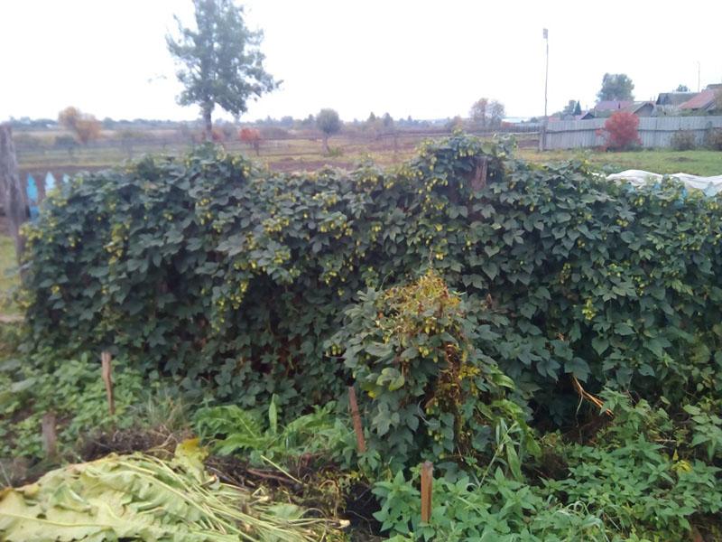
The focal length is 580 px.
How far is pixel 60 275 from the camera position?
15.7 feet

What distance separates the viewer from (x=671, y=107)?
22.2 m

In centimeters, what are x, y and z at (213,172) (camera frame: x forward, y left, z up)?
(471, 120, 80)

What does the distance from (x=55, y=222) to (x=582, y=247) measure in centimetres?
412

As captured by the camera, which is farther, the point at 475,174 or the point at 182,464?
the point at 475,174

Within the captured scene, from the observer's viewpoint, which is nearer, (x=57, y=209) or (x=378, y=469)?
(x=378, y=469)

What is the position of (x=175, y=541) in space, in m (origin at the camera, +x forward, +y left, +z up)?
(2.25, 0.72, -1.05)

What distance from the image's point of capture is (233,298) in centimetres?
431

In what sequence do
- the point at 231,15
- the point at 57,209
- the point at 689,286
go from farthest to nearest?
the point at 231,15 > the point at 57,209 > the point at 689,286

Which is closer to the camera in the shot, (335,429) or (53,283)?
(335,429)

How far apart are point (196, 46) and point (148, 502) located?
2612cm

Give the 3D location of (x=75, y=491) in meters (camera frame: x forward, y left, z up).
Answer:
(2.52, 1.24, -0.96)

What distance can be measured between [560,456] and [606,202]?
6.04ft

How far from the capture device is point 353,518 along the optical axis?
282 centimetres

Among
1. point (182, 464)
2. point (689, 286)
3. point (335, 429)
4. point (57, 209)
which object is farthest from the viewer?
point (57, 209)

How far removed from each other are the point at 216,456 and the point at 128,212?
241 cm

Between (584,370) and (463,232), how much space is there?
50.4 inches

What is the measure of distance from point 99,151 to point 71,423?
563 centimetres

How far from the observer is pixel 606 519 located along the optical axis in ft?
9.51

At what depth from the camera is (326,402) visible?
14.5 ft

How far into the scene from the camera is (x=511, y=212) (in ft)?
13.9

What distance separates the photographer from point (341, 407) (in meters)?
4.01

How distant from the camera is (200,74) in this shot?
25469 millimetres
